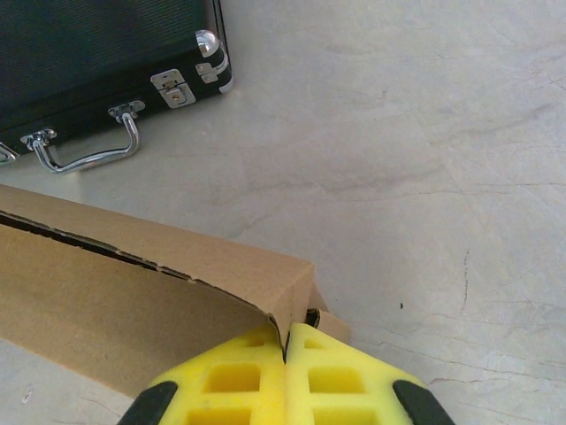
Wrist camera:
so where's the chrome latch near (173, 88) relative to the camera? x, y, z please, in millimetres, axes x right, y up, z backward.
-95, 113, -313
